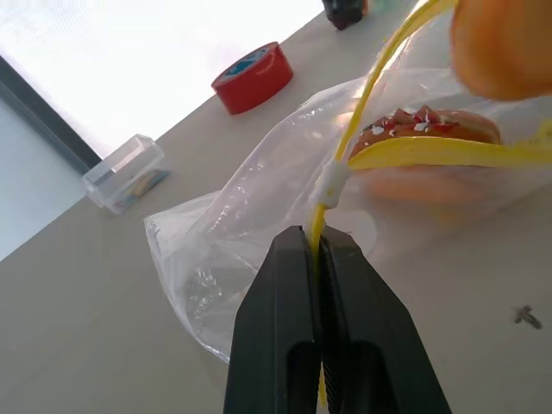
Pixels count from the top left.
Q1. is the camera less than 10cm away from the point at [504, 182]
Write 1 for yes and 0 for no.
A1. 0

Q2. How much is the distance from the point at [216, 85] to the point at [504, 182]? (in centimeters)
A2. Approximately 43cm.

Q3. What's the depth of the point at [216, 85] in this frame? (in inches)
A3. Maybe 20in.

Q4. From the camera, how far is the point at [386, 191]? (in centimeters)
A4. Its depth is about 21cm.

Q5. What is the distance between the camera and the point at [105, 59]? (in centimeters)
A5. It's about 78cm away.

